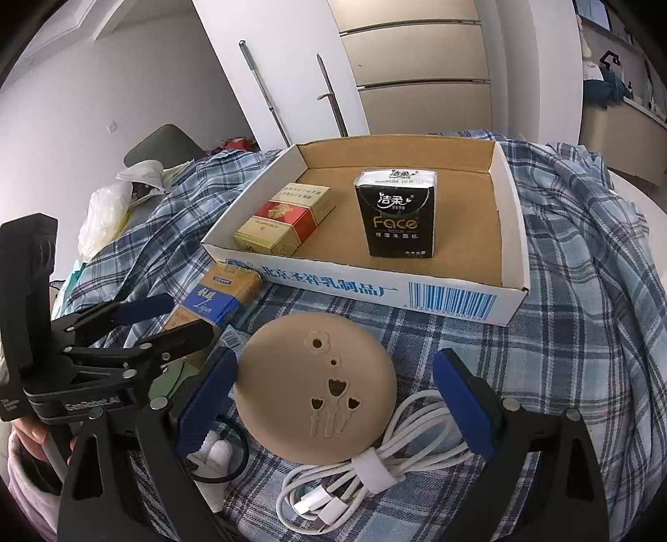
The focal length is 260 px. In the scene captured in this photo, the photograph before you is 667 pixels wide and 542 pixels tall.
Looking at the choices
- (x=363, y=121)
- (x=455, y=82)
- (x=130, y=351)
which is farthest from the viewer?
(x=363, y=121)

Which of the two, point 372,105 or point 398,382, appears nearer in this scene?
point 398,382

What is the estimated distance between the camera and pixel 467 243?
0.18m

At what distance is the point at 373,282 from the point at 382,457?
0.10 m

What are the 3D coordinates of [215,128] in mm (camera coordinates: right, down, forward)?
(-1472, -1886, 2583)

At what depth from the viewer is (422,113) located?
0.81 metres

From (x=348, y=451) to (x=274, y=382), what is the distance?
49 mm

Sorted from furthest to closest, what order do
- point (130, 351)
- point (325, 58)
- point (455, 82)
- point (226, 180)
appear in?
point (325, 58) > point (455, 82) > point (226, 180) > point (130, 351)

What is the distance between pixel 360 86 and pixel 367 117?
0.14 metres

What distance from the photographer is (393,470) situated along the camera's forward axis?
0.311 ft

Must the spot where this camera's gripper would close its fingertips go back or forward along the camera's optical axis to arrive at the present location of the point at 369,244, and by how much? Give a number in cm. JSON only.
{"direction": "forward", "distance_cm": 5.4}

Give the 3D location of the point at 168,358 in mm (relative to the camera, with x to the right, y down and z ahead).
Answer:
(-93, 46, 120)

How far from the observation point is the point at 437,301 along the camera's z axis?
0.14 meters

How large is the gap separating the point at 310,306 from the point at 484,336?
0.12 m

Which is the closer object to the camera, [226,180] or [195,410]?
[195,410]

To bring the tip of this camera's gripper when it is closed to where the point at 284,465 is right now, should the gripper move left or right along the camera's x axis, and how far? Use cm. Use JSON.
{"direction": "left", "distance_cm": 2.8}

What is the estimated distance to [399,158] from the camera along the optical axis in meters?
0.26

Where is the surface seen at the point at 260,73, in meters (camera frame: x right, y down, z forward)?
(-0.454, -1.301, 1.192)

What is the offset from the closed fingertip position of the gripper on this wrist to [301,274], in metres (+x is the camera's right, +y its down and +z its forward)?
(-0.022, -0.039, 0.041)

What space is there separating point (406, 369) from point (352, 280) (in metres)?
0.06

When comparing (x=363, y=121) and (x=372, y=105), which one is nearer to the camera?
(x=372, y=105)

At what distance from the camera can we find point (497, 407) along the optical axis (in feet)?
0.20

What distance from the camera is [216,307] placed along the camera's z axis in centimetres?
17.3

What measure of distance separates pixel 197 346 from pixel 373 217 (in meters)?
0.14

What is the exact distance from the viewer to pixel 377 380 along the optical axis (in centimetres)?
11.9

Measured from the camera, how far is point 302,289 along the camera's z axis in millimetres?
193

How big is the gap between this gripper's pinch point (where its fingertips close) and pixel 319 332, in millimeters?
12
